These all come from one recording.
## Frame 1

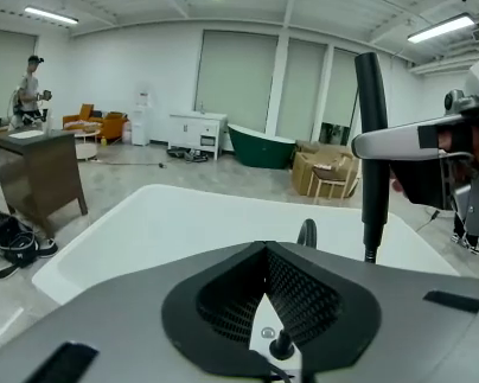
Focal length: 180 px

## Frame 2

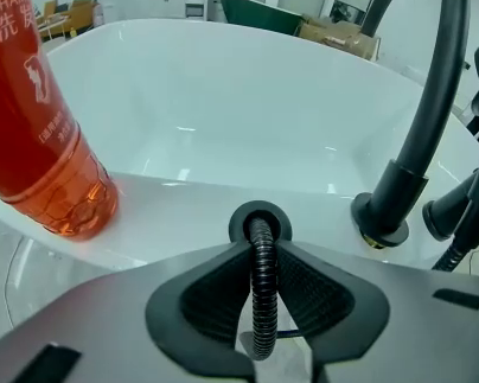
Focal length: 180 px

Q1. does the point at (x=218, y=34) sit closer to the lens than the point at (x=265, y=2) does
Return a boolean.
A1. true

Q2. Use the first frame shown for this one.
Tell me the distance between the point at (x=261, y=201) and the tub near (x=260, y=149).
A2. ~2.05 m

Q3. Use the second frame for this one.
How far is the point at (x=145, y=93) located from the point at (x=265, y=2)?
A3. I get 2.82 m.

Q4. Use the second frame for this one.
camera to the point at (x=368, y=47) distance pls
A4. Maybe 1.19 m.

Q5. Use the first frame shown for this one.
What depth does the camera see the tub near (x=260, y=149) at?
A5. The camera is 2.86 m from the tub near (x=260, y=149).

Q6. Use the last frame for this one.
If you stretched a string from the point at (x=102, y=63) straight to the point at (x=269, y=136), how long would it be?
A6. Close to 0.72 m.

